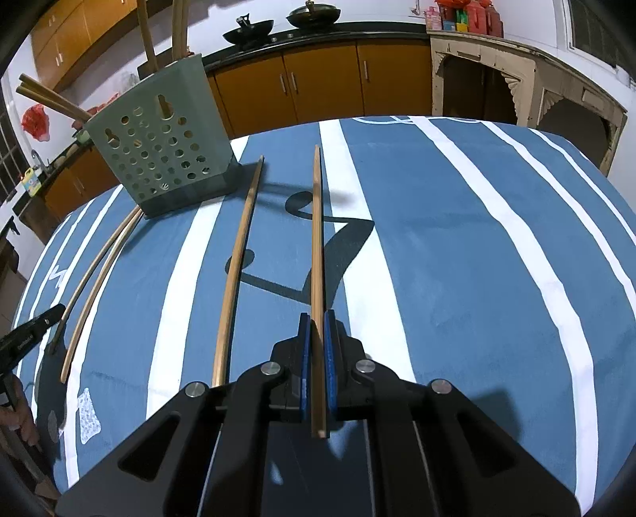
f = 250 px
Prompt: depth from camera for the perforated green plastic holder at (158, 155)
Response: 7.2 inches, roughly.

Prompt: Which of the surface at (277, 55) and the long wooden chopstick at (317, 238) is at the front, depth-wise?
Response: It's the long wooden chopstick at (317, 238).

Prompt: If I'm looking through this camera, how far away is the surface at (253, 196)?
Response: I'd estimate 8.5 inches.

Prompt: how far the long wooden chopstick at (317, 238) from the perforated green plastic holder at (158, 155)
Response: I'd say 6.9 inches.

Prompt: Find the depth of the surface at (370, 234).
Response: The depth is 6.5 inches.

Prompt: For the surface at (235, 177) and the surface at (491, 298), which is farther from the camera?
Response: Looks like the surface at (235, 177).

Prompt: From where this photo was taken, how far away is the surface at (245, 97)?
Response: I'd say 42.5 inches.

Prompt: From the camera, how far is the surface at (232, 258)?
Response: Close to 6.6 inches.

